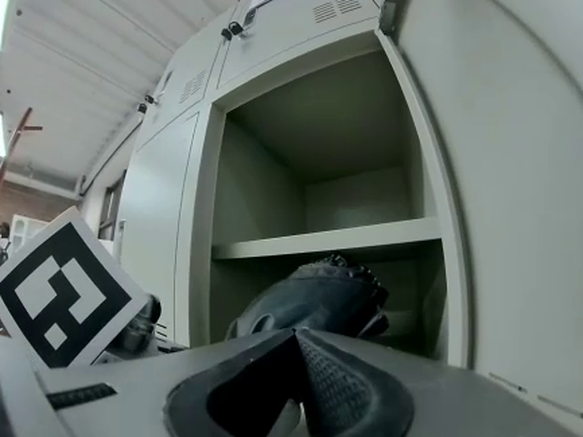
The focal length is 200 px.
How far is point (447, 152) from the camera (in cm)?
12.4
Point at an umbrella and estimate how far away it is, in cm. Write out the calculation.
Pixel: (314, 287)
Endpoints: (257, 296), (387, 296)
Span in the image = 387 - 257 = 130 px
Real span ≈ 11.6 cm
Distance = focal length · real span / span in the image = 200 · 11.6 / 130 = 17.8 cm
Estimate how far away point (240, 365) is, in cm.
6.9
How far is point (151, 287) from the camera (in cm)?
25.2
